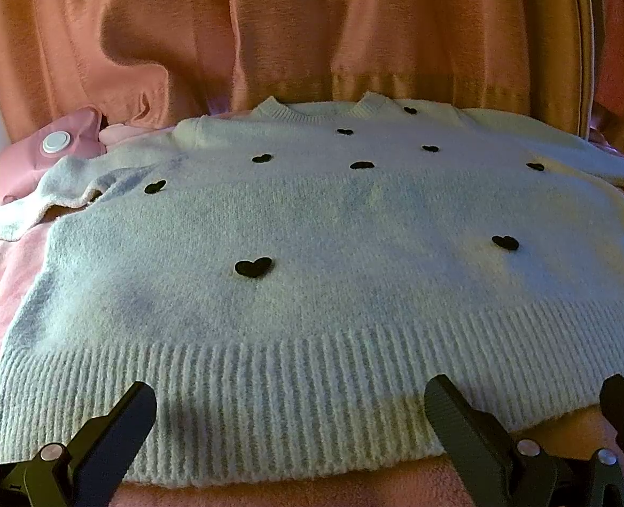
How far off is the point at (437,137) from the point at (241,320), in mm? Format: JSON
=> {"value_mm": 317}
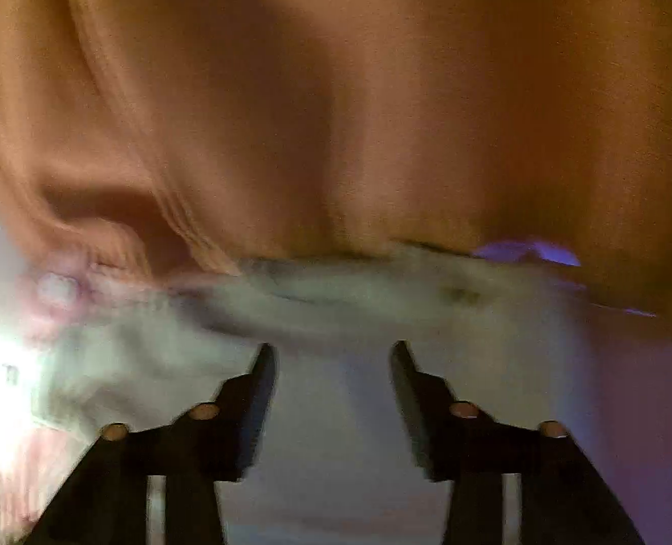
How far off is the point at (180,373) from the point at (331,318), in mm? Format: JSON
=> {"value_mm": 153}
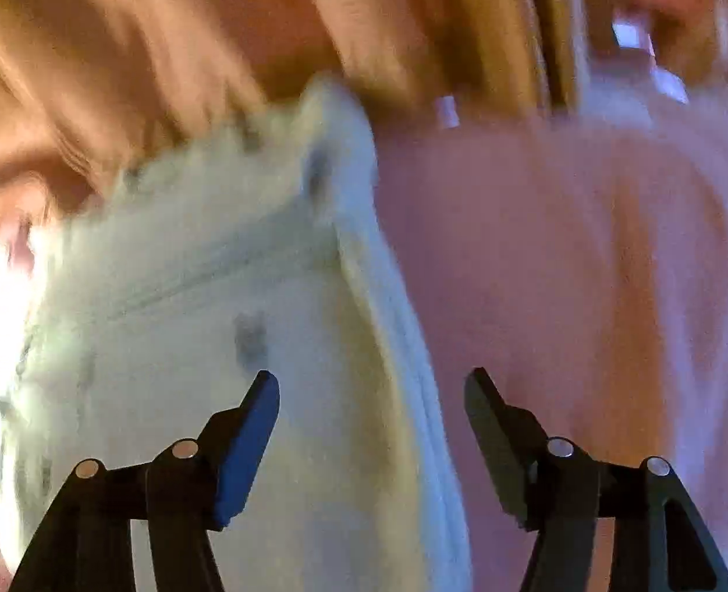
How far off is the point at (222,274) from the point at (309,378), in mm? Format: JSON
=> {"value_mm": 114}
